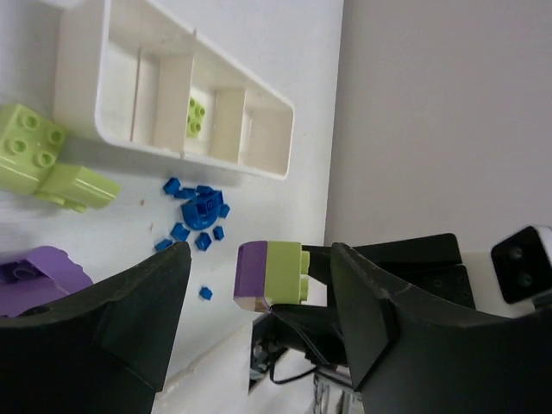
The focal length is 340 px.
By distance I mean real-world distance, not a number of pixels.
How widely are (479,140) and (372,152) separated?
224 mm

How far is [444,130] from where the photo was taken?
728 mm

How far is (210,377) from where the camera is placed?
1.436 feet

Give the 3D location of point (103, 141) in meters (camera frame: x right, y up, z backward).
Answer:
(-0.106, 0.043, -0.204)

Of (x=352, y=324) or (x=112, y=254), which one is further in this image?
(x=112, y=254)

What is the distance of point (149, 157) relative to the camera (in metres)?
0.309

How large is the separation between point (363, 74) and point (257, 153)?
0.483m

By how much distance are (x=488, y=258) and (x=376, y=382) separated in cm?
18.3

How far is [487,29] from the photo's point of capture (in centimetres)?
67.5

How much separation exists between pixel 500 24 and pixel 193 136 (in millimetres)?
694

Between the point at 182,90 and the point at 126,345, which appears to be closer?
the point at 126,345

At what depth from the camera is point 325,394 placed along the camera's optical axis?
933mm

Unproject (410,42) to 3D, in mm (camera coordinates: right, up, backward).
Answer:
(294, 376, -742)

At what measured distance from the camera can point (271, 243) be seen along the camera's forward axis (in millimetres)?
194

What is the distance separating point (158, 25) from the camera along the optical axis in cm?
24.5

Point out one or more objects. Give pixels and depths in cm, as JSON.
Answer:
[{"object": "white tray", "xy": [82, 86], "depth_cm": 20.3}]

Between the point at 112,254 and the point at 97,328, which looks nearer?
the point at 97,328

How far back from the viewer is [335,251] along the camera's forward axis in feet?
0.461
